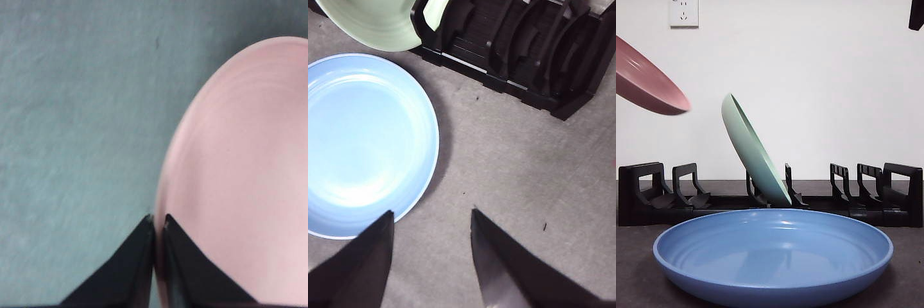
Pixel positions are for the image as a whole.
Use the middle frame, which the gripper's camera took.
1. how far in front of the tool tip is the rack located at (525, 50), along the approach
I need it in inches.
Along where the gripper points, the separation between its tips and the rack located at (525, 50) is 9.3 inches.
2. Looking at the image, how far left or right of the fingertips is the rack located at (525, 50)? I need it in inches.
The sideways correction needed to align the end effector with the rack located at (525, 50) is 4.0 inches right.
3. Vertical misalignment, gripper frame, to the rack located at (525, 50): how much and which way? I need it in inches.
From the hand camera's perspective, the rack located at (525, 50) is offset from the gripper centerline by 2.1 inches up.
